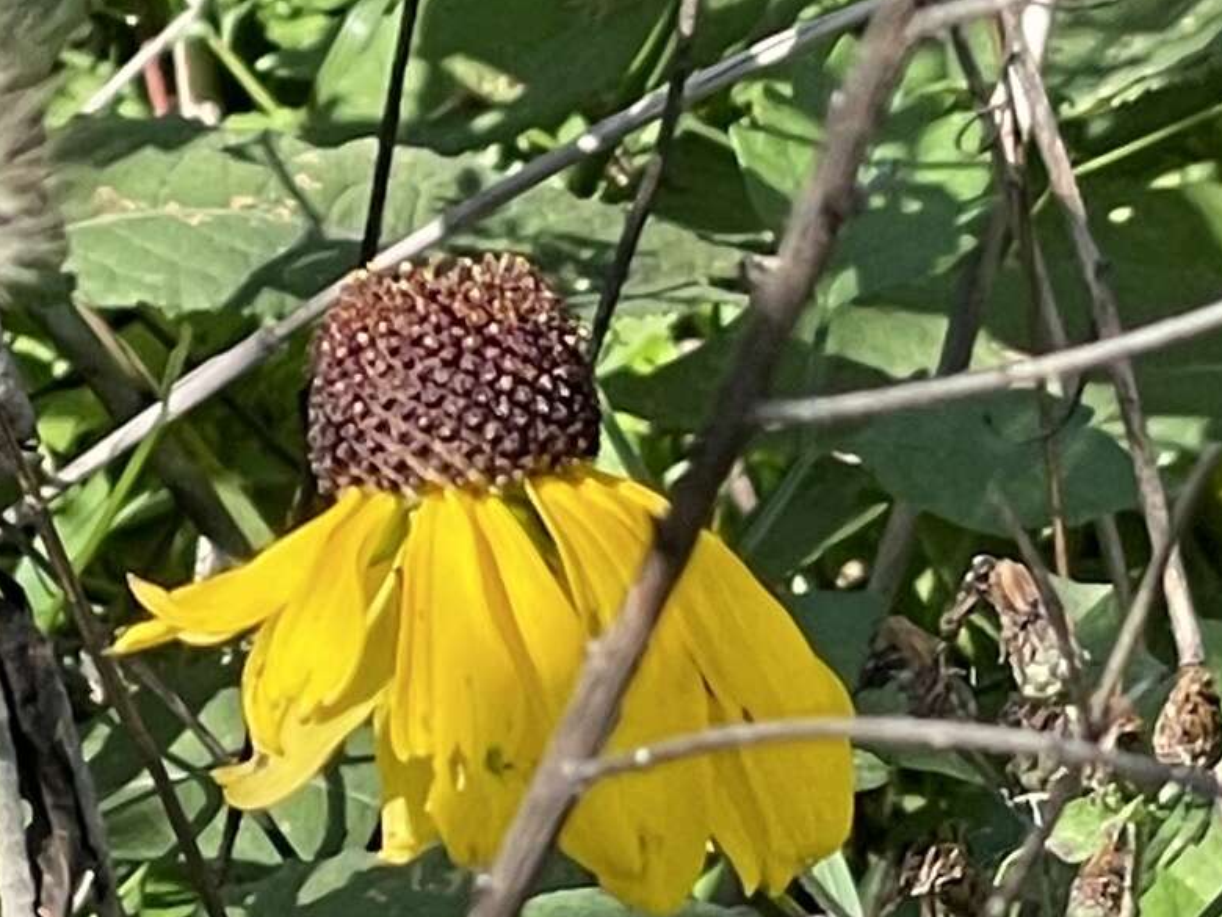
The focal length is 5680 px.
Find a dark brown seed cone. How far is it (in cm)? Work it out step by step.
Location: (448, 380)
Opposite edges: (310, 398), (589, 362)
Span in the image = √((589 − 310)² + (398 − 362)²) = 281 px
Real span ≈ 1.8 cm
Distance = focal length × real span ÷ span in the image = 5680 × 1.8 ÷ 281 = 36.4 cm
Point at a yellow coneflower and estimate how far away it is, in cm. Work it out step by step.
Location: (505, 607)
Opposite edges: (314, 362), (782, 883)
Span in the image = √((782 − 314)² + (883 − 362)²) = 700 px
Real span ≈ 4.5 cm
Distance = focal length × real span ÷ span in the image = 5680 × 4.5 ÷ 700 = 36.5 cm
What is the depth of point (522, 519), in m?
0.371
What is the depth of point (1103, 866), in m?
0.431
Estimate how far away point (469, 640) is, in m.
0.358
